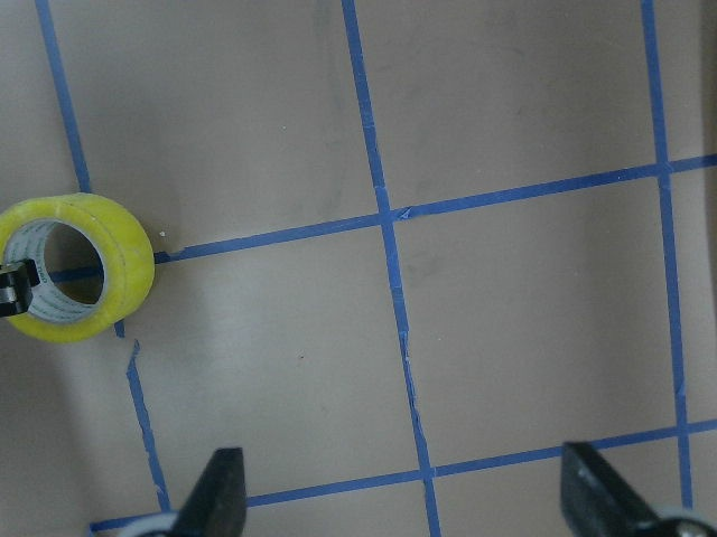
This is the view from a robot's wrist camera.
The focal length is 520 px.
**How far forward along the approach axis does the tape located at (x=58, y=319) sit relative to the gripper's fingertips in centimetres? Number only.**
25.2

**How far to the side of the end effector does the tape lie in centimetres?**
25.3 to the left

